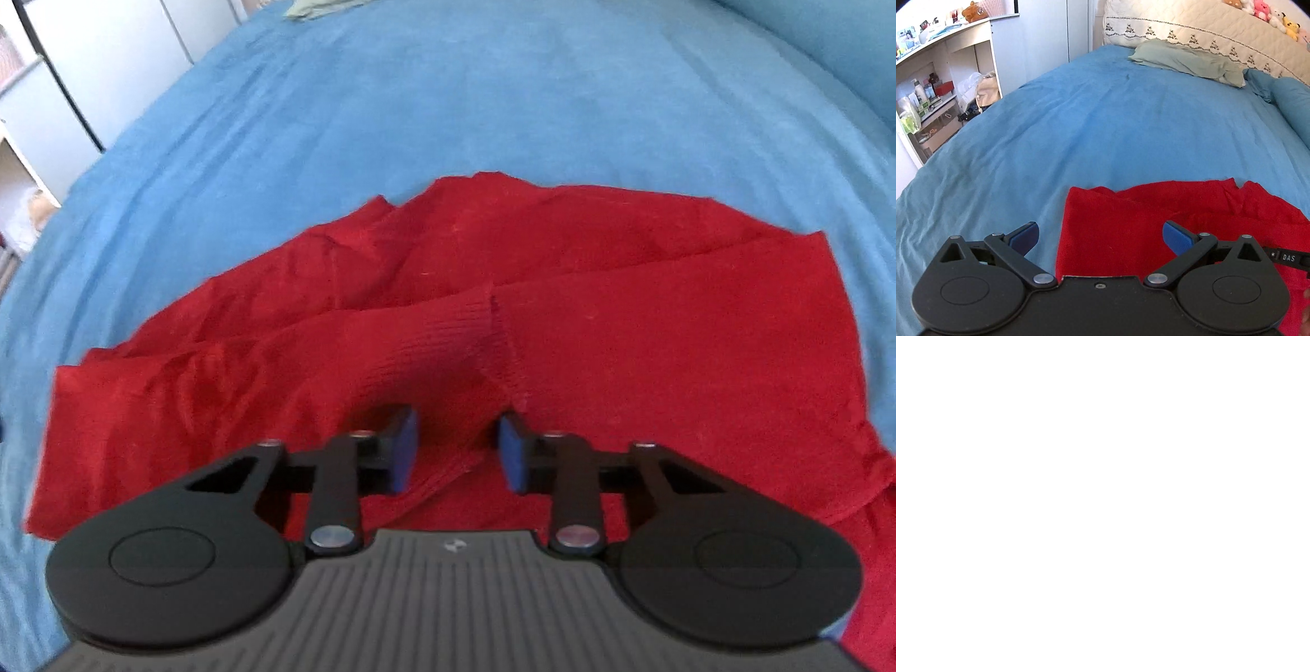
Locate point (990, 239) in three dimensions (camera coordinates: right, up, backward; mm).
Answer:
(-57, -31, -84)

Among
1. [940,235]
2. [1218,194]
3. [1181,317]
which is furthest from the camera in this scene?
[1218,194]

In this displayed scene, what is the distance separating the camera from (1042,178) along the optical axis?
1.007ft

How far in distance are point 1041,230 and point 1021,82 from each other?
0.802 metres

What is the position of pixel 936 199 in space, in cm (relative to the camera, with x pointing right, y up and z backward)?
(-30.1, -3.5, -25.3)

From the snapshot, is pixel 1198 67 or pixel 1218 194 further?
pixel 1198 67

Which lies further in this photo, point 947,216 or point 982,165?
point 982,165

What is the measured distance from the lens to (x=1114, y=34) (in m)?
1.144

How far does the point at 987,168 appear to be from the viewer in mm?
314

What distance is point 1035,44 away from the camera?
77.1cm

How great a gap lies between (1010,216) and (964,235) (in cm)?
8.2

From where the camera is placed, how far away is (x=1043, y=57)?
2.878 ft

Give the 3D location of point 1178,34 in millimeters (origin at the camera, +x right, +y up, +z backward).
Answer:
(544, 1031, -985)

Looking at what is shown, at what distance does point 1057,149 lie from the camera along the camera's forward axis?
0.359 metres

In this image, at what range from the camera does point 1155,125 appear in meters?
0.435

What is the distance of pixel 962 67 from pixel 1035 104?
0.718m

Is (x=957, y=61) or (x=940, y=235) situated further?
(x=957, y=61)

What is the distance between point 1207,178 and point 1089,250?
24.8cm

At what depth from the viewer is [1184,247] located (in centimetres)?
10.3

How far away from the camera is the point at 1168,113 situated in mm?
486

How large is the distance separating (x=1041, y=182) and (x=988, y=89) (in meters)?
0.717

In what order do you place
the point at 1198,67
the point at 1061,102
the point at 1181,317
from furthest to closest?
the point at 1198,67
the point at 1061,102
the point at 1181,317

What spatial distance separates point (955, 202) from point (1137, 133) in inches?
15.24
